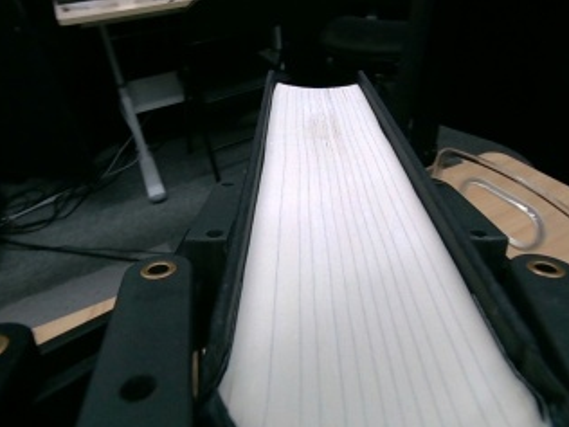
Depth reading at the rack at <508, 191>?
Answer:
The rack at <508, 191> appears at a camera distance of 50 centimetres.
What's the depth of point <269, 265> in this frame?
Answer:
The camera is separated from point <269, 265> by 8 centimetres.
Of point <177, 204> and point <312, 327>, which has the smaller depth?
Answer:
When point <177, 204> and point <312, 327> are compared by distance to the camera, the closer is point <312, 327>.
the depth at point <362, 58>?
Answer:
Looking through the camera, point <362, 58> is about 177 centimetres away.
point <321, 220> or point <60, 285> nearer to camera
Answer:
Of point <321, 220> and point <60, 285>, the camera is closer to point <321, 220>.
